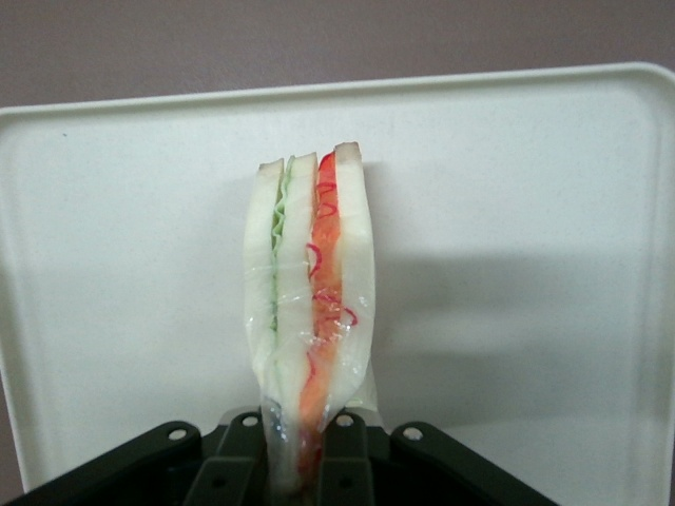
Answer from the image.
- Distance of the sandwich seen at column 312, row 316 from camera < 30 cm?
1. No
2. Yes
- 2
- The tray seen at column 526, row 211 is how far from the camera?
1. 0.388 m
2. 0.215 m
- 2
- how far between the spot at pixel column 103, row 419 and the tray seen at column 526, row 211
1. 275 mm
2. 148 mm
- 1
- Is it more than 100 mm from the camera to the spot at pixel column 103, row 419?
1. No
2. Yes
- 2
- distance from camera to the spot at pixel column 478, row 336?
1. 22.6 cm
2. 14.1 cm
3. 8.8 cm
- 1
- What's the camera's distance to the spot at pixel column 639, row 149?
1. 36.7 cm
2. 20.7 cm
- 2
